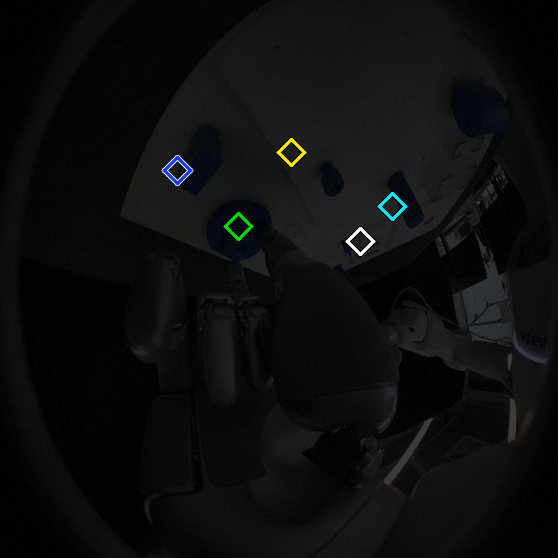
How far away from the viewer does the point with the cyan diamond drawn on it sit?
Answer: about 6.2 in
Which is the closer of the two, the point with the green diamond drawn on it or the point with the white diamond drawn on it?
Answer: the point with the green diamond drawn on it
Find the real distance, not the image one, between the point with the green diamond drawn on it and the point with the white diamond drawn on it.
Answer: about 7.4 in
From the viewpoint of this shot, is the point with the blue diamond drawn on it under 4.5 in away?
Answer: yes
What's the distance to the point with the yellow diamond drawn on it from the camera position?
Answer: about 3.0 in
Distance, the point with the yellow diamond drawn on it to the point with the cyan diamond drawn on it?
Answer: about 6.5 in
